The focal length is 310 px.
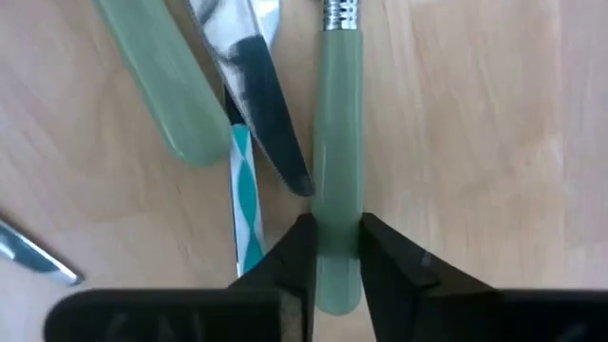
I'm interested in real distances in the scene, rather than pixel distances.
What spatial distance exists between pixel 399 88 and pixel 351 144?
0.019 metres

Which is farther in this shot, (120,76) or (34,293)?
(34,293)

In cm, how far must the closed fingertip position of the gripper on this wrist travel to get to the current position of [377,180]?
2.9

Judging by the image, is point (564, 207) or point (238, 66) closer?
point (238, 66)

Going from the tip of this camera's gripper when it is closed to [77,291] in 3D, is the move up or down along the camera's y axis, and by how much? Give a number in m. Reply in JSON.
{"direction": "down", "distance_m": 0.020}

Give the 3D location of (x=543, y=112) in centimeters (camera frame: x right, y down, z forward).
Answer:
(6.8, -1.7, 8.7)

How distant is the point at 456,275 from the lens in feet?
0.206

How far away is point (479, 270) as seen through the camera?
98mm

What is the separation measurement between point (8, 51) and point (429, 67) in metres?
0.104

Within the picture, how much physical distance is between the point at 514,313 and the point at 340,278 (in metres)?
0.063

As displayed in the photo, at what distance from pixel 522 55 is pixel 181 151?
0.301 ft

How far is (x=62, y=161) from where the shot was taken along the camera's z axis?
0.272 ft

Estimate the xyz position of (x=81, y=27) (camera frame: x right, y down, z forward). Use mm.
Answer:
(-54, -35, 74)

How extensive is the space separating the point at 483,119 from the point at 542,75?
0.069 ft

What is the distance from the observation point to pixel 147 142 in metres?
0.080

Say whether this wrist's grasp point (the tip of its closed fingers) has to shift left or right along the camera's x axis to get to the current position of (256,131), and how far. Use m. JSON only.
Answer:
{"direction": "left", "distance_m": 0.023}

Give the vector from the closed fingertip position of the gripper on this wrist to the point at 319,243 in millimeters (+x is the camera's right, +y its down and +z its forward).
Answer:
(-6, 3, -17)

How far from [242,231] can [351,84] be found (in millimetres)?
48

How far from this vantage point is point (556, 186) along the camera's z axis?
0.094m

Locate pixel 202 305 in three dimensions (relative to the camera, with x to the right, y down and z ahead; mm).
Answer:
(-12, 15, 34)

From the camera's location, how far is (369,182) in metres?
0.088

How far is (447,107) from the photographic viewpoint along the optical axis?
8.1 cm

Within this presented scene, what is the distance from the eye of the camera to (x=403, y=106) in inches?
3.19

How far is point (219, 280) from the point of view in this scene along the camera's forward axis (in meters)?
0.097

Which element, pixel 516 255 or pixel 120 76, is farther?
pixel 516 255
